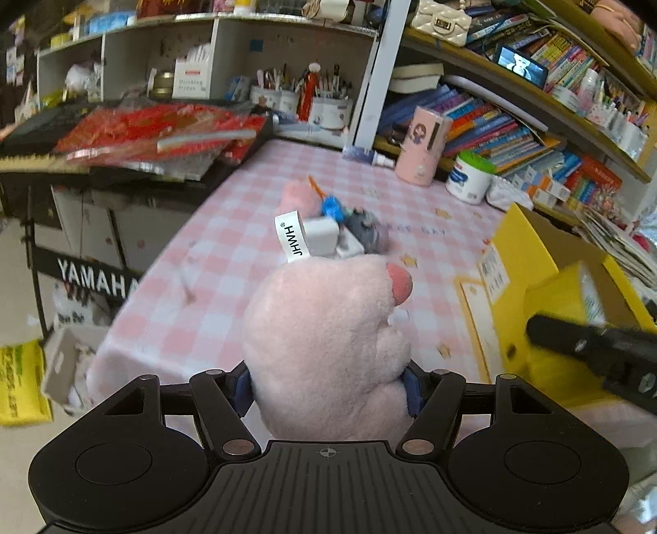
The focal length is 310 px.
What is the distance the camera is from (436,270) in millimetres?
406

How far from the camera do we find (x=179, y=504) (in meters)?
0.039

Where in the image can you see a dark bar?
[596, 349]

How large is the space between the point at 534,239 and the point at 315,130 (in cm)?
65.2

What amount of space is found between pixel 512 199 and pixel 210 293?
67.8cm

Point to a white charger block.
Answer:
(322, 236)

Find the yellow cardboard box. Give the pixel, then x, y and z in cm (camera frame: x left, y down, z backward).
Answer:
(534, 263), at (-23.1, -2.2, -29.1)

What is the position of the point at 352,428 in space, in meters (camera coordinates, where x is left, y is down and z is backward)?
(-0.008, 0.054, -0.106)

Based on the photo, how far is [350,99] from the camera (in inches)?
29.53

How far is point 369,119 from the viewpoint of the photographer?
0.613 metres

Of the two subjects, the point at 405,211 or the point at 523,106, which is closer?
the point at 405,211

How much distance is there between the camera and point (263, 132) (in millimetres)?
583

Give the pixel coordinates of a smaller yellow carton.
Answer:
(575,296)

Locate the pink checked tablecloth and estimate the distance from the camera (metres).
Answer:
[173, 296], 0.281 metres

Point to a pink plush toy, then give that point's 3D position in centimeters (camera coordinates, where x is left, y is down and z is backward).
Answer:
(325, 341), at (0.2, 2.0, -10.4)

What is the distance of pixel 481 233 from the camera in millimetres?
534

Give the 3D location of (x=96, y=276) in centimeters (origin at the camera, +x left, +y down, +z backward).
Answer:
(72.8, -2.1, -75.4)

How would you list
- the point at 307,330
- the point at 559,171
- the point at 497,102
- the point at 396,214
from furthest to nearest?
the point at 559,171 → the point at 497,102 → the point at 396,214 → the point at 307,330

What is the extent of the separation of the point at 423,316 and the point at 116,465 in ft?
1.072

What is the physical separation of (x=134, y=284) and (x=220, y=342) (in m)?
0.694

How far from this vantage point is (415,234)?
46.3 cm

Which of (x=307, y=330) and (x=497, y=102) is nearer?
(x=307, y=330)

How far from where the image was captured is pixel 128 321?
0.806ft
